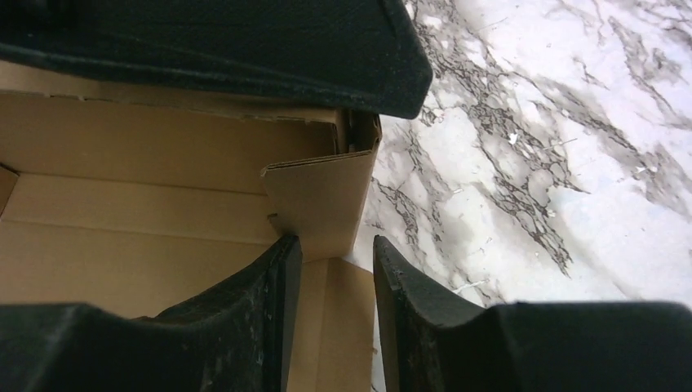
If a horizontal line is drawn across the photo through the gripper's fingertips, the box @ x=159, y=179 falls above it.
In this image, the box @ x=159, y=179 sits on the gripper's left.
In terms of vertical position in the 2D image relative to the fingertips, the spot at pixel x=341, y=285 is further down.
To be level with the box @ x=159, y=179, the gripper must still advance 6 cm.
